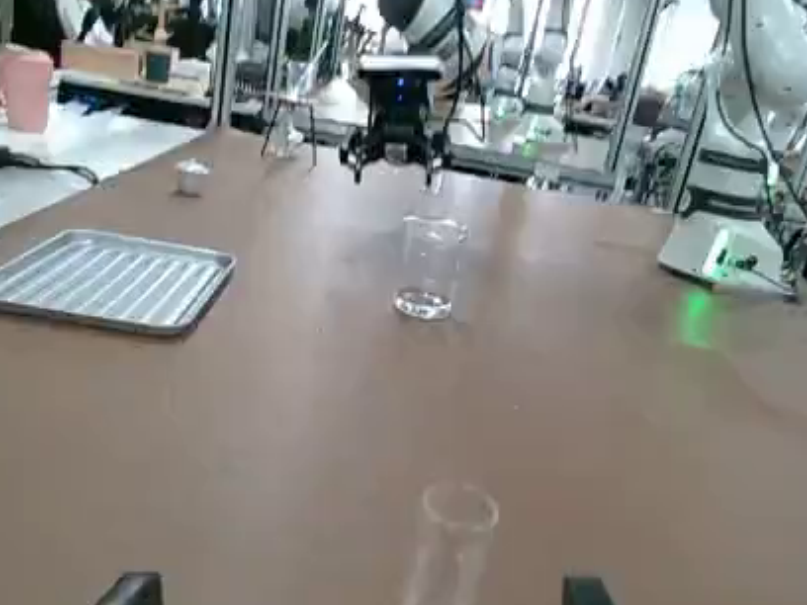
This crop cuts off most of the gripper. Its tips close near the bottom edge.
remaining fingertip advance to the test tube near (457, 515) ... 0.024 m
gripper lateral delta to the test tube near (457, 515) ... right: 0.020 m
